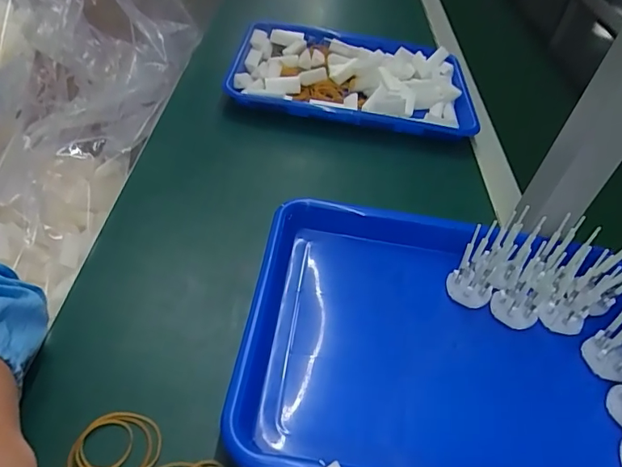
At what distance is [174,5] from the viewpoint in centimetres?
69.9

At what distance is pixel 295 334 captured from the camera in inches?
14.55

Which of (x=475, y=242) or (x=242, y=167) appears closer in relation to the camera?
(x=475, y=242)

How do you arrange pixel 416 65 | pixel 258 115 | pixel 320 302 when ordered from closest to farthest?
1. pixel 320 302
2. pixel 258 115
3. pixel 416 65

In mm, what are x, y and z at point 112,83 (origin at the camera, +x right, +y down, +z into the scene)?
(-256, -193, 613)

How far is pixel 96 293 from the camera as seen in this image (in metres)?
0.411

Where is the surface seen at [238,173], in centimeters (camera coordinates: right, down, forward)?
(-8.1, -6.7, 53.3)

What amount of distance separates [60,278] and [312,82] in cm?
40.2

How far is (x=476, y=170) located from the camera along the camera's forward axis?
1.943 ft

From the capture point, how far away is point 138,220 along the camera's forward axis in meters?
0.475

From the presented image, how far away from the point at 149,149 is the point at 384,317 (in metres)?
0.323

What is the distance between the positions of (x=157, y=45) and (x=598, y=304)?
535 millimetres

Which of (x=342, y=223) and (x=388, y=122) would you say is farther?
(x=388, y=122)

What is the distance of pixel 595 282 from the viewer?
1.367 ft

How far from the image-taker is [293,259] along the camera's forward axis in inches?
17.00

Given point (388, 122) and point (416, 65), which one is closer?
point (388, 122)

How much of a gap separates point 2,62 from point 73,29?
0.309 ft

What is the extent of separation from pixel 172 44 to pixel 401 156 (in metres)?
0.356

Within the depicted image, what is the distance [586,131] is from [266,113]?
0.356 meters

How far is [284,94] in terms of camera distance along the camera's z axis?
622 millimetres

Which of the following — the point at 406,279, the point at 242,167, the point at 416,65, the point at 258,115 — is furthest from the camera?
the point at 416,65

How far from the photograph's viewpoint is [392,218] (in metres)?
0.450

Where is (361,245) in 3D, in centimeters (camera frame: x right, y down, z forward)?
(4.8, 1.1, 45.4)
